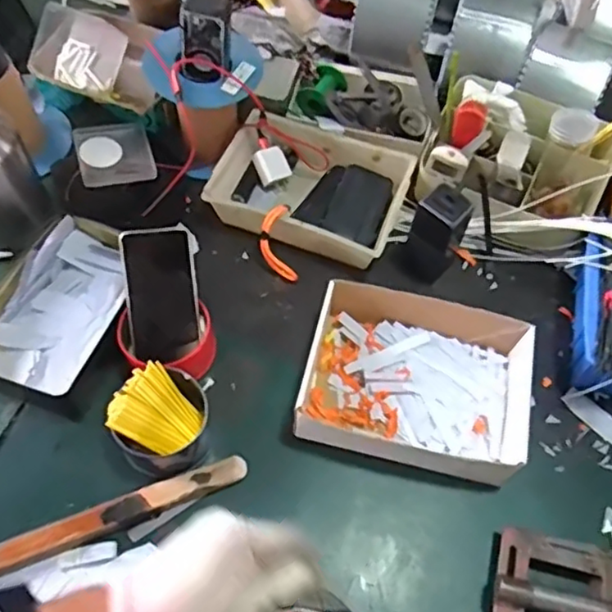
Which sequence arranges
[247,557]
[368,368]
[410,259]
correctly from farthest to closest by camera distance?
[410,259]
[368,368]
[247,557]

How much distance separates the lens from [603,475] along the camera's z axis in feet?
2.35

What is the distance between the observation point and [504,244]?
83.9 centimetres

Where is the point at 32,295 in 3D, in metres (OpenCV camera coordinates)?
(-0.331, -0.013, 0.771)

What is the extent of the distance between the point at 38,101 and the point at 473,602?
91.8 cm

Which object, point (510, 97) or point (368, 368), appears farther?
point (510, 97)

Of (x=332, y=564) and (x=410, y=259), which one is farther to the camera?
(x=410, y=259)

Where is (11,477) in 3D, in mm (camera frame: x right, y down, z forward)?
(-323, 188, 701)

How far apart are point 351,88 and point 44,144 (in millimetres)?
456

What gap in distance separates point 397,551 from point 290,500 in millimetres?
126

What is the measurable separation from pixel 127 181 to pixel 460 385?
20.14 inches

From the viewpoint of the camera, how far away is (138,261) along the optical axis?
1203 millimetres

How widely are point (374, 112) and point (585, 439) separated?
54.8 centimetres

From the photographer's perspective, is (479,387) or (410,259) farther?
(410,259)

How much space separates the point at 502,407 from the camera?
734 millimetres

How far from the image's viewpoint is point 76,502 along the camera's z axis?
27.89 inches

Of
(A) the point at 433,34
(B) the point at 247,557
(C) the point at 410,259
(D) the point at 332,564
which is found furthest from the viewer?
(A) the point at 433,34

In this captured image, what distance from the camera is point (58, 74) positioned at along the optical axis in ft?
2.97

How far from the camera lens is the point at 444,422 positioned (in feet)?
2.37

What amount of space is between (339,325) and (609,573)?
39.3 cm

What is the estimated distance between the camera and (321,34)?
40.04 inches

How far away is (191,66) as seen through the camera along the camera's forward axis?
2.655 ft

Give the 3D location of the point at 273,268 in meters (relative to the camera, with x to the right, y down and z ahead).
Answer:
(-0.042, -0.049, 0.809)
